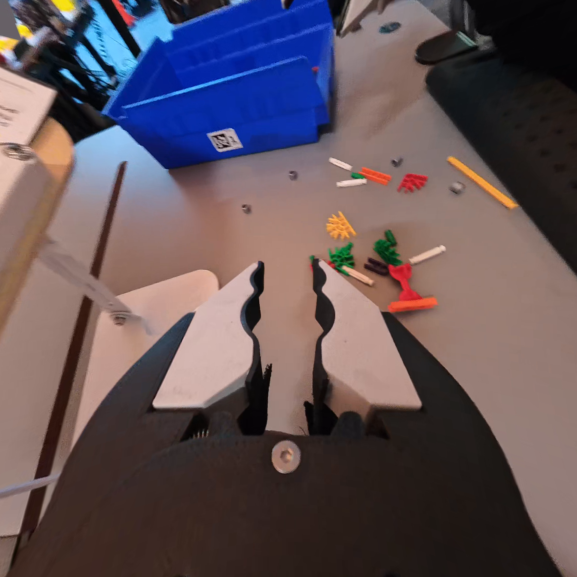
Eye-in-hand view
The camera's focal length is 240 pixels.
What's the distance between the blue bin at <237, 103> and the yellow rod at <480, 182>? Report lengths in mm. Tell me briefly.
Around 287 mm.

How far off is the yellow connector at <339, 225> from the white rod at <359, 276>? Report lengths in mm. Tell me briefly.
Close to 66 mm.

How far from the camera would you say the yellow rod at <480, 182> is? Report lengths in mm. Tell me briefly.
Roughly 242 mm.

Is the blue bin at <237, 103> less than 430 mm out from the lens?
yes

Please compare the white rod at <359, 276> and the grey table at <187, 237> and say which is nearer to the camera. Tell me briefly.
Pretty sure it's the white rod.

